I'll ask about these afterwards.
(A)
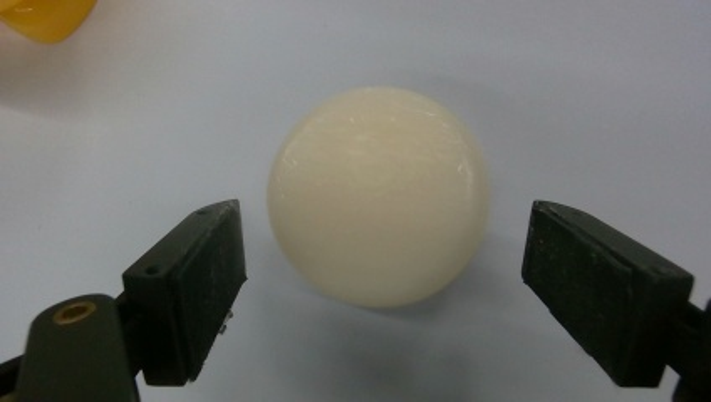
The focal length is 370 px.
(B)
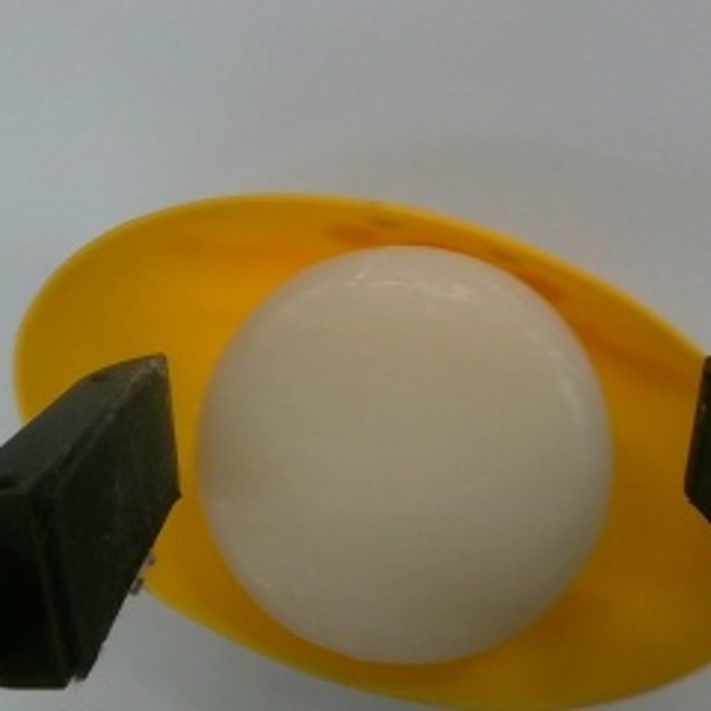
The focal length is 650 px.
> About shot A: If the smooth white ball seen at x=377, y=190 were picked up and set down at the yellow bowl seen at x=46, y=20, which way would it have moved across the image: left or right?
left
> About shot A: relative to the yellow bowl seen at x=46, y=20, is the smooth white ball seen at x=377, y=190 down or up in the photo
down
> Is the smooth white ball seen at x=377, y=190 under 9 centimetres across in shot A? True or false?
true
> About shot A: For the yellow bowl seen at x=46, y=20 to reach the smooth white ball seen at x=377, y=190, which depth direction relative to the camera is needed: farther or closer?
closer
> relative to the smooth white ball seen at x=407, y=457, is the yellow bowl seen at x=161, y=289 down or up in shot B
up
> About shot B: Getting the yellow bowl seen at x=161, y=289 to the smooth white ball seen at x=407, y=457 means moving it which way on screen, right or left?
right
